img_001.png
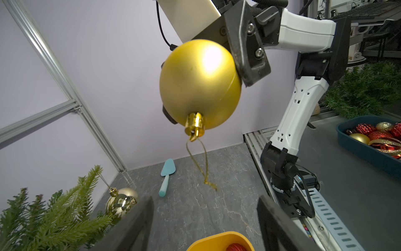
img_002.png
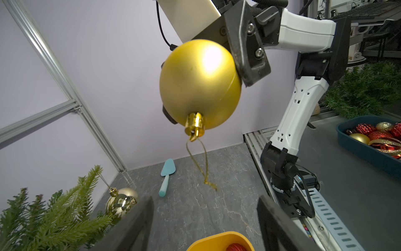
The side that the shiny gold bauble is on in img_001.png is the left.
